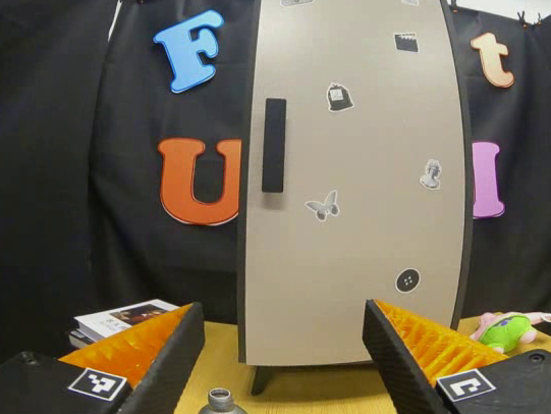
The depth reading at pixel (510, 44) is 882 millimeters.
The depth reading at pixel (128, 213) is 948 millimeters.
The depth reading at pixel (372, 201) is 467 millimeters.
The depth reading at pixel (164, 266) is 943 millimeters.
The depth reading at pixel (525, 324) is 478 millimeters.
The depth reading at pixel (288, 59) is 461 millimeters.
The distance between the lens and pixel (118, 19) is 941 millimeters.
